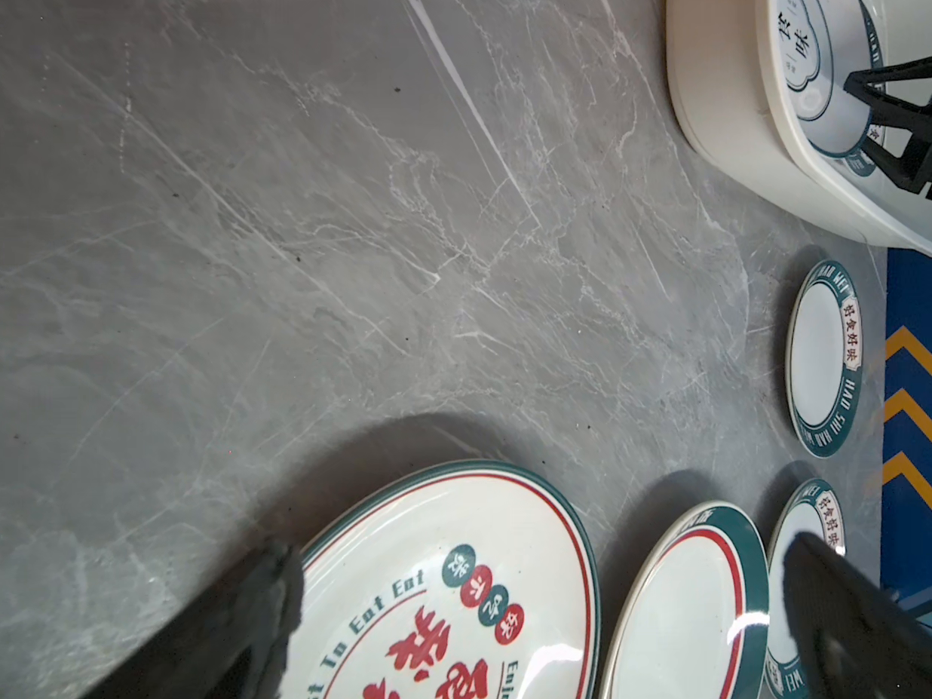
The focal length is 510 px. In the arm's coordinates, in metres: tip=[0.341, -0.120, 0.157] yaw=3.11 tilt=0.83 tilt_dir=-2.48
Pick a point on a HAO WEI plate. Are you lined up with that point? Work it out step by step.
HAO WEI plate: at (446, 633)
Spot straight below the gripper: (303, 421)
Gap right in the picture ≈ 0.063 m
Gap up in the picture ≈ -0.103 m
Picture right, in the arm's axes = (cos(yaw), sin(yaw)) = (cos(3.11), sin(3.11)) = (-1.000, 0.032)
Picture up, in the arm's axes = (-sin(yaw), cos(yaw)) = (-0.032, -1.000)
Move = gap right × picture right + gap up × picture up = 0.063 × (-1.000, 0.032) + (-0.103) × (-0.032, -1.000) = (-0.060, 0.105) m
Goal = tip + move = (0.341, -0.120) + (-0.060, 0.105) = (0.281, -0.015) m
Distance to move = √((-0.060)² + 0.105²) = 0.121 m
Lined up (within 0.02 m)? 0.121 ≥ 0.02, so no
